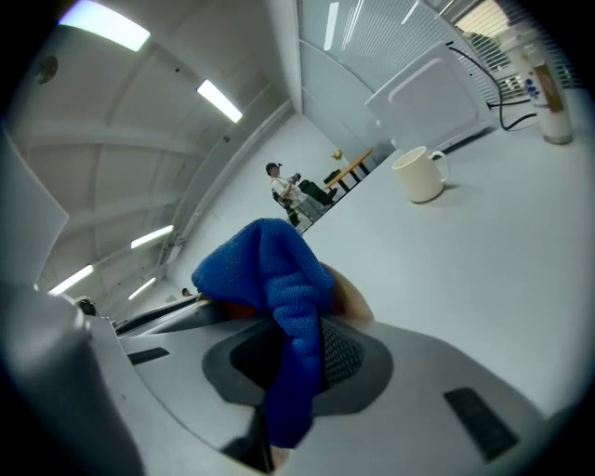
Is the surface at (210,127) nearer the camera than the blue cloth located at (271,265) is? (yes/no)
no
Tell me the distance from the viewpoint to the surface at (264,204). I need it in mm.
3762 mm
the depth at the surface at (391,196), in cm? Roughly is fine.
36 cm
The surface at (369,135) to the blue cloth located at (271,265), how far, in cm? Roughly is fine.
259 cm
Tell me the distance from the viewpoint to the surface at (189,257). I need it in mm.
4450 mm
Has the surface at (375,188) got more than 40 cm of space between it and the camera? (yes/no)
yes
